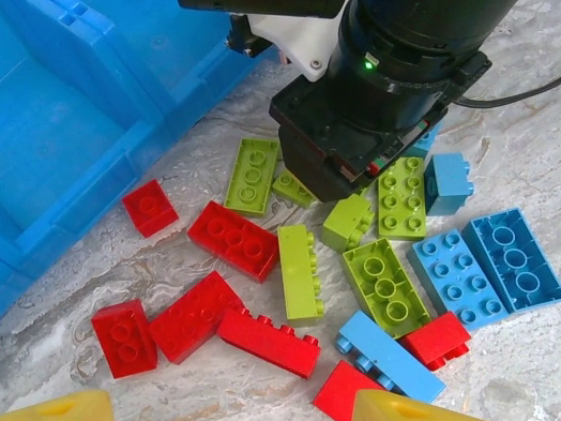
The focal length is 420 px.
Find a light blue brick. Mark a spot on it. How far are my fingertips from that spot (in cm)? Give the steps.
Where the fingertips would meet: pixel (231, 413), depth ≈ 9.3 cm
Light blue brick: pixel (450, 273), depth ≈ 26.5 cm
Ahead = object depth - fingertip depth = 26.5 - 9.3 = 17.2 cm
Right of the fingertips ≈ 14.1 cm
Down from the fingertips ≈ -2.4 cm
Straight-line distance = √(ahead² + right² + down²) = √(17.2² + 14.1² + (-2.4)²) = 22.4 cm
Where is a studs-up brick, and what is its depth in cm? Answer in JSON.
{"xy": [240, 243], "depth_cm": 29.8}
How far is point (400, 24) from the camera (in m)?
0.15
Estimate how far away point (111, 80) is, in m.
0.29
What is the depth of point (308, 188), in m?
0.28
